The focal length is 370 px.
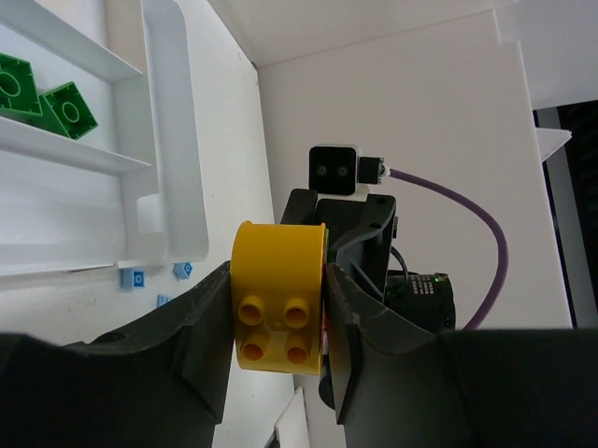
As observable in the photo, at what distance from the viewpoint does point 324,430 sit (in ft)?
2.523

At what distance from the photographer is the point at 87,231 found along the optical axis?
266 mm

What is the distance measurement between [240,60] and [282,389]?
62.3 cm

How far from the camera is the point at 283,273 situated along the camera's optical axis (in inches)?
4.95

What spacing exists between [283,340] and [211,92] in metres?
0.485

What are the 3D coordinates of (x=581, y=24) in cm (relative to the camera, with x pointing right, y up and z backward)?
(62.8, 45.7, -81.1)

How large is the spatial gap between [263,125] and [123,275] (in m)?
0.601

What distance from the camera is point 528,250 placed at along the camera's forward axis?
700 mm

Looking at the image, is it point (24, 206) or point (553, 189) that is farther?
point (553, 189)

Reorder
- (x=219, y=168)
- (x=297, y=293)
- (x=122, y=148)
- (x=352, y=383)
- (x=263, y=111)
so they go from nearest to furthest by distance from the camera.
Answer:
(x=352, y=383) < (x=297, y=293) < (x=122, y=148) < (x=219, y=168) < (x=263, y=111)

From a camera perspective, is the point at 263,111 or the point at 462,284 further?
the point at 263,111

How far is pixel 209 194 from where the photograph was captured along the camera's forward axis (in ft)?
1.587

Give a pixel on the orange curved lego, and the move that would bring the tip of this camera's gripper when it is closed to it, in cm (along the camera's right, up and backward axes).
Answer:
(278, 294), offset (-0.2, -0.6, 2.3)

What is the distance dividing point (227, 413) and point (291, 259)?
0.396 m

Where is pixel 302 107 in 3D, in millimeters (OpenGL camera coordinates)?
(3, 270, -812)

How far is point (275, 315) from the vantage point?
0.423ft

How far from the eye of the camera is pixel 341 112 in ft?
2.599

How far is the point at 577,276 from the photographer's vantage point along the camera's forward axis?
3.109 m

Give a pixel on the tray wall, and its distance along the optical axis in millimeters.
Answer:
(177,140), 374 millimeters
